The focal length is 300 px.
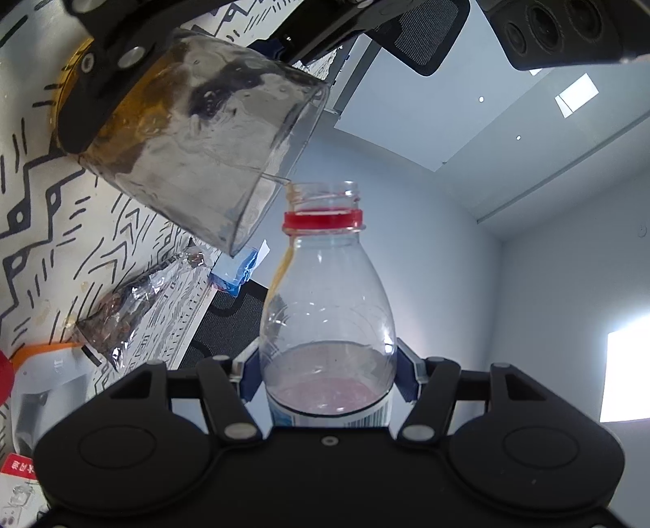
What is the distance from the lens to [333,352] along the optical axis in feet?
0.33

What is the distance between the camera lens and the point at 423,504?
3.8cm

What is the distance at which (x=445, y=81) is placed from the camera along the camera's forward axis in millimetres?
1557

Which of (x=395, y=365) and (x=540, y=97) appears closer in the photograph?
(x=395, y=365)

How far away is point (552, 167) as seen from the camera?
6.414ft

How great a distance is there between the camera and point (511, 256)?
2681 mm

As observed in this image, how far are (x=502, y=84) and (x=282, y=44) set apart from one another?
212.2 centimetres

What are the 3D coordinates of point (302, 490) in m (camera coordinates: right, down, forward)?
(-0.004, 0.037, 0.043)

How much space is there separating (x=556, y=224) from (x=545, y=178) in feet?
1.56

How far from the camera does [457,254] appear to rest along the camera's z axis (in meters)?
2.51

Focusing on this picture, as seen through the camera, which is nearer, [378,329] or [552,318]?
[378,329]

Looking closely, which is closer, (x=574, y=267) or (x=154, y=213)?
(x=154, y=213)

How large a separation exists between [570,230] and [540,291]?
649mm

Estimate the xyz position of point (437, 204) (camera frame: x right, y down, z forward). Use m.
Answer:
(0.977, -0.639, 2.542)

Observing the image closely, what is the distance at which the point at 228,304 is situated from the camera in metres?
1.08

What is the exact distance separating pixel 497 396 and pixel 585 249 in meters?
2.79

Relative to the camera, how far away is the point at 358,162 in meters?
2.28

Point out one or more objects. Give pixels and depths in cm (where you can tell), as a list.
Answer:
- jug [195, 150]
- bottle [327, 309]: 10.4 cm
